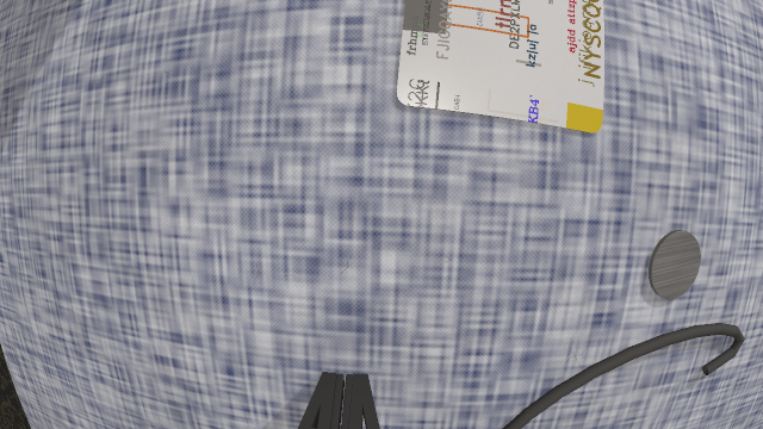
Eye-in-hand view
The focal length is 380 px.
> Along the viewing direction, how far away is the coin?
88mm
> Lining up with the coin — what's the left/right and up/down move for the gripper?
95mm to the right, 31mm up
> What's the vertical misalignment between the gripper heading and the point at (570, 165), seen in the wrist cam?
55mm up
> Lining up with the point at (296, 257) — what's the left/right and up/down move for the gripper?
12mm to the left, 31mm up
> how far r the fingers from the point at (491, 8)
105mm
